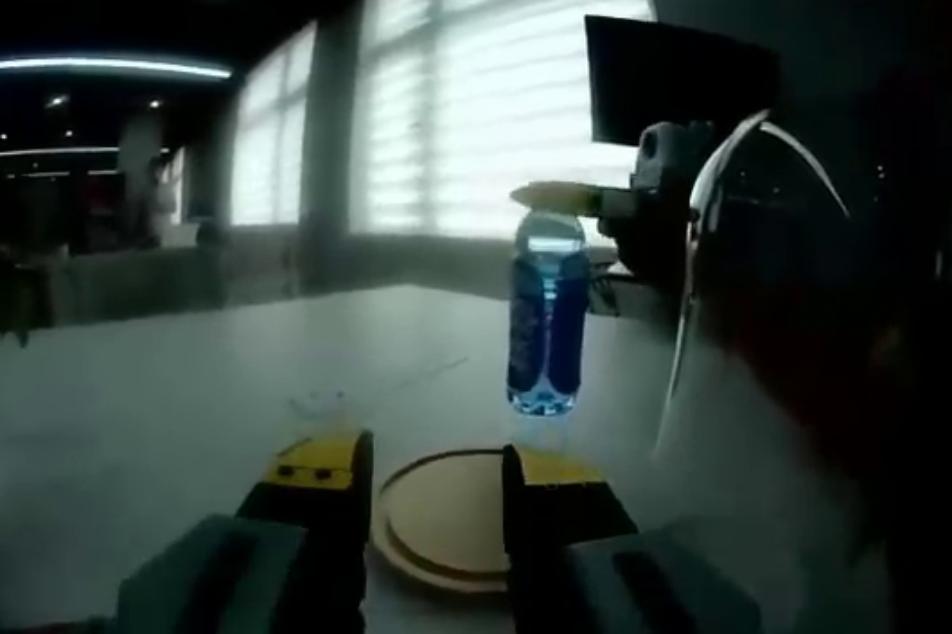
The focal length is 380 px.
Jaw opening for the blue Mizone bottle?
[1] 2.4 inches
[2] 3.9 inches
[1]
What's the distance from my viewpoint to the dark monitor?
[1] 21.4 inches
[2] 14.5 inches
[3] 31.4 inches
[3]
Distance of the round wooden board from the lens?
[1] 14.8 inches
[2] 9.6 inches
[2]
The dark monitor at (x=654, y=74) to the round wooden board at (x=439, y=507), how far?
[1] 89.4 inches
[2] 19.1 inches
[3] 41.3 inches
[3]
Along the viewing direction, how far away is the blue Mizone bottle?
[1] 19.2 inches
[2] 7.1 inches
[3] 11.6 inches
[3]
